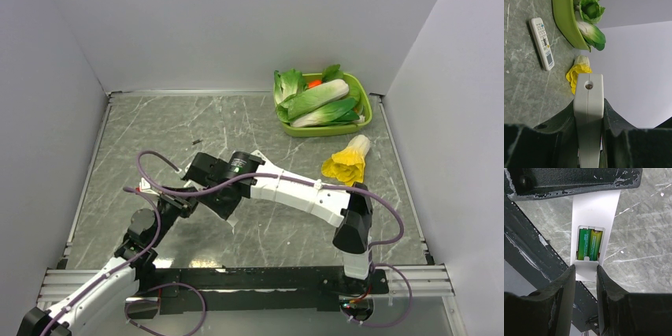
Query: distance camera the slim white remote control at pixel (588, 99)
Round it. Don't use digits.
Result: Ten centimetres.
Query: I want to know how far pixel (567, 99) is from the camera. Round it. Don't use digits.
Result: Fifty-eight centimetres.
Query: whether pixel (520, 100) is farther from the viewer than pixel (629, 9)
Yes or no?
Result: No.
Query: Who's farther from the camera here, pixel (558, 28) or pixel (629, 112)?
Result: Pixel (629, 112).
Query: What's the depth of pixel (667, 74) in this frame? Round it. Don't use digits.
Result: Eighty-two centimetres.
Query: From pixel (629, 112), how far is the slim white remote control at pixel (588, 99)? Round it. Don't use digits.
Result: Seventy-seven centimetres.
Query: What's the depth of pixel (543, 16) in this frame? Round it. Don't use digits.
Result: Forty-three centimetres.
